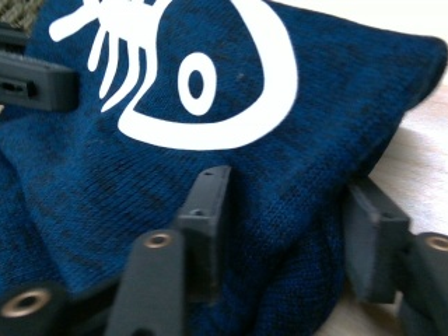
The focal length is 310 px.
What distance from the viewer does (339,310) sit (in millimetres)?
86

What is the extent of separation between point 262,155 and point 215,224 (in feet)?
0.100

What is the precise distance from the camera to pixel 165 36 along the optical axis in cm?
13.6

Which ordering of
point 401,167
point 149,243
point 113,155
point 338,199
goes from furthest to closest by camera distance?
point 113,155 > point 401,167 > point 338,199 > point 149,243

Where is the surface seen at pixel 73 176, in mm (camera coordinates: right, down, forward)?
(-53, 3, 113)

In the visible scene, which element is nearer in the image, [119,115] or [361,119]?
[361,119]

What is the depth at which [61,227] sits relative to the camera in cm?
10.1

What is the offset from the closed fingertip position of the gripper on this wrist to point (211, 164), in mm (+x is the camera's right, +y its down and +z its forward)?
(-23, -8, -11)

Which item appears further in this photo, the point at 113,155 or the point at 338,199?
the point at 113,155

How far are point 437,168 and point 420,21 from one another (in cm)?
7.1

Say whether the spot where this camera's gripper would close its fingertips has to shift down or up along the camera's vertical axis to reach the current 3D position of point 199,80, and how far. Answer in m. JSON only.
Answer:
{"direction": "up", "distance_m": 0.038}

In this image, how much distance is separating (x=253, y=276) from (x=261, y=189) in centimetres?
2.4

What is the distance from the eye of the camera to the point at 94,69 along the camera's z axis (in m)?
0.159

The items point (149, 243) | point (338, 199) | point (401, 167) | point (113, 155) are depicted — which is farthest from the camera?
point (113, 155)

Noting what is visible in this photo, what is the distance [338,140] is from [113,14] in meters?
0.135

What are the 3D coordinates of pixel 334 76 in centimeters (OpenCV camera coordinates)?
(3.1, -2.6, 8.3)

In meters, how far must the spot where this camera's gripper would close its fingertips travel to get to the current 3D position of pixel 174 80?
0.060

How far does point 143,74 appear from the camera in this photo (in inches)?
5.49

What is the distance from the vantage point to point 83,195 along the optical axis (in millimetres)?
104

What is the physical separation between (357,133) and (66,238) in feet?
0.302

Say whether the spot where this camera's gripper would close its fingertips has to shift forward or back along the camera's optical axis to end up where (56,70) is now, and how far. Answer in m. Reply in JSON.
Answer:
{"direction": "forward", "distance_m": 0.043}

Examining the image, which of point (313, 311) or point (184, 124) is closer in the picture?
point (313, 311)

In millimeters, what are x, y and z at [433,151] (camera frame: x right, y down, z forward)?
(75, -6, 103)

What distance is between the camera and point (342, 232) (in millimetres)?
83

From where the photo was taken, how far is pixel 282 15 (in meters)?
0.100

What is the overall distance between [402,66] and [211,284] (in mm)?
72

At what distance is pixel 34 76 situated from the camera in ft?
0.507
